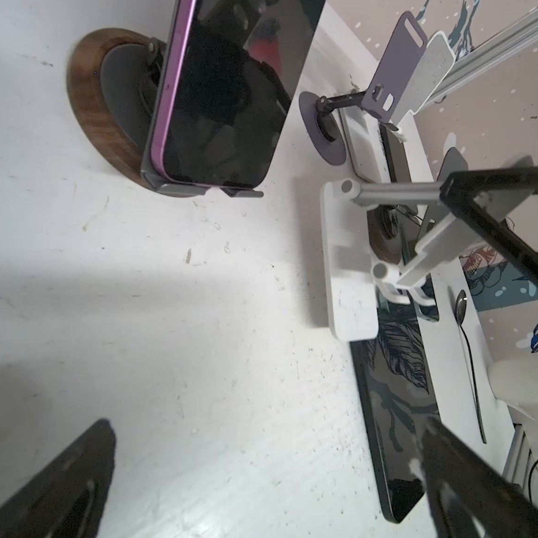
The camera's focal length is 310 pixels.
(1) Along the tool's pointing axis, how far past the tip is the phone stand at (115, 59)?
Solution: 12.2 cm
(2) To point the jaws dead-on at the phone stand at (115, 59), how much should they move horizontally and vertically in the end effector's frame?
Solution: left by 7.6 cm and up by 9.8 cm
